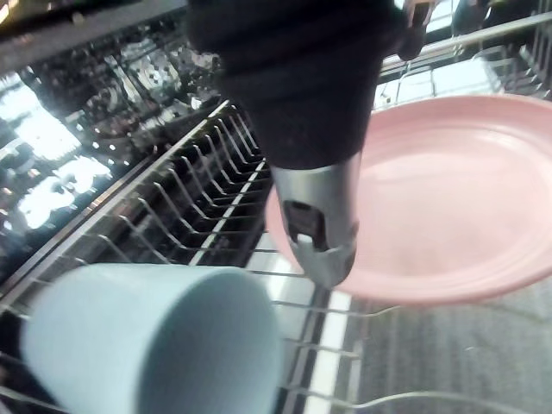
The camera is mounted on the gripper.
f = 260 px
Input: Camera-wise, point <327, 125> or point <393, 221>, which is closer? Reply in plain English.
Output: That would be point <327, 125>.
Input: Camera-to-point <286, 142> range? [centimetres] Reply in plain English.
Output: About 6.9 centimetres.
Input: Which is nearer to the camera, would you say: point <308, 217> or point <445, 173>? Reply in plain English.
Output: Should be point <308, 217>.
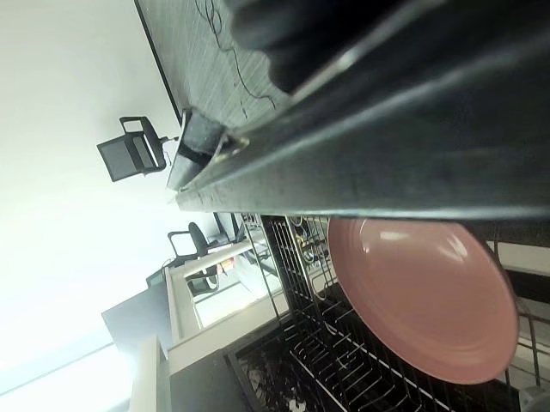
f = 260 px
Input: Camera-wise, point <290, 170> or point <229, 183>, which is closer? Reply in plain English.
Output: That would be point <290, 170>.
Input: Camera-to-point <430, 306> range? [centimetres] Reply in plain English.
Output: About 29.3 centimetres.
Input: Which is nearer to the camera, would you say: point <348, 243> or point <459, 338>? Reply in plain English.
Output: Should be point <459, 338>.
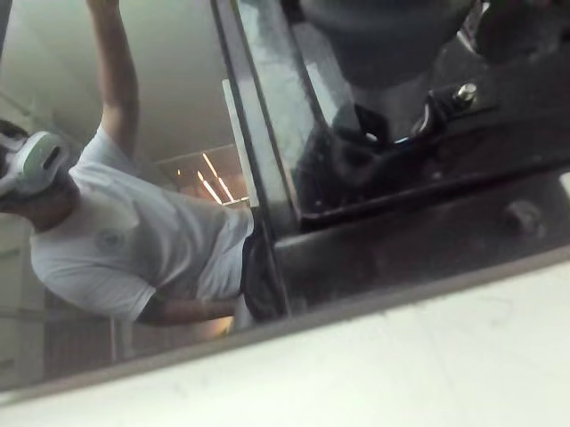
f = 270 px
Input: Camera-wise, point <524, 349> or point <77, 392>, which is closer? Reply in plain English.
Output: That would be point <77, 392>.
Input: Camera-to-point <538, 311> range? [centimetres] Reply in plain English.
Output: About 11.7 centimetres.
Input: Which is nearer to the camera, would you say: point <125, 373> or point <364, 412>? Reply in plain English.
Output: Should be point <364, 412>.
